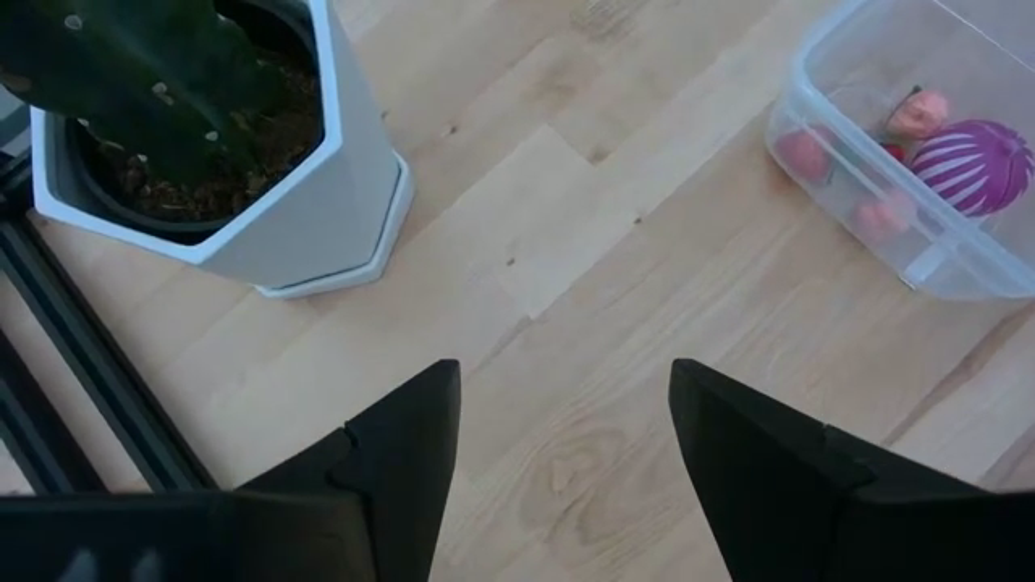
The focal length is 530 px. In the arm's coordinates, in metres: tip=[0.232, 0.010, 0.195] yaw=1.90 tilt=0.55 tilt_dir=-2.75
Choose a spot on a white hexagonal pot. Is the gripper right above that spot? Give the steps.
White hexagonal pot: pixel (308, 244)
Where the gripper would land: (552, 398)
Offset right in the image ~ -0.120 m
Offset up in the image ~ 0.073 m
Image right, in the arm's axes = (cos(yaw), sin(yaw)) = (cos(1.90), sin(1.90)) = (-0.323, 0.946)
Image up, in the arm's axes = (-sin(yaw), cos(yaw)) = (-0.946, -0.323)
Move = offset right * image right + offset up * image up = -0.120 * (-0.323, 0.946) + 0.073 * (-0.946, -0.323) = (-0.030, -0.137) m
New position = tip + move = (0.232, 0.010) + (-0.030, -0.137) = (0.202, -0.127) m
Length of the move = sqrt((-0.030)**2 + (-0.137)**2) = 0.140 m
Lined up (within 0.02 m)? 0.140 >= 0.02, so no
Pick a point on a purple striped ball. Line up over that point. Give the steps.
Purple striped ball: pixel (975, 160)
Where the gripper would land: (552, 398)
Offset right in the image ~ 0.233 m
Offset up in the image ~ 0.128 m
Image right, in the arm's axes = (cos(yaw), sin(yaw)) = (cos(1.90), sin(1.90)) = (-0.323, 0.946)
Image up, in the arm's axes = (-sin(yaw), cos(yaw)) = (-0.946, -0.323)
Move = offset right * image right + offset up * image up = 0.233 * (-0.323, 0.946) + 0.128 * (-0.946, -0.323) = (-0.196, 0.179) m
New position = tip + move = (0.232, 0.010) + (-0.196, 0.179) = (0.036, 0.189) m
Length of the move = sqrt((-0.196)**2 + 0.179**2) = 0.265 m
Lined up to begin with (within 0.02 m)? 0.265 >= 0.02, so no
